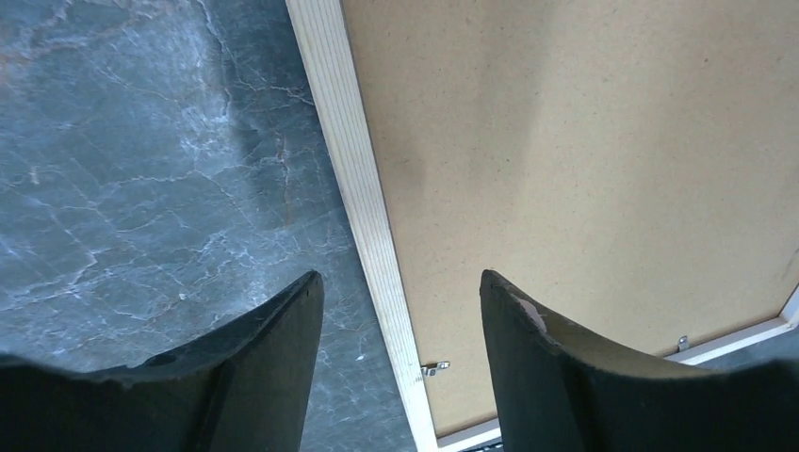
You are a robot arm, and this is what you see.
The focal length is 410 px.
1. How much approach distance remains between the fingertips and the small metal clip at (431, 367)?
11 millimeters or so.
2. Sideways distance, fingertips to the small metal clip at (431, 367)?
Something like 17 millimeters right.
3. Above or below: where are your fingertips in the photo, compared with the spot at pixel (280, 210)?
The fingertips appear below the spot at pixel (280, 210) in the photo.
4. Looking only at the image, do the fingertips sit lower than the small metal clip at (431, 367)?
No.
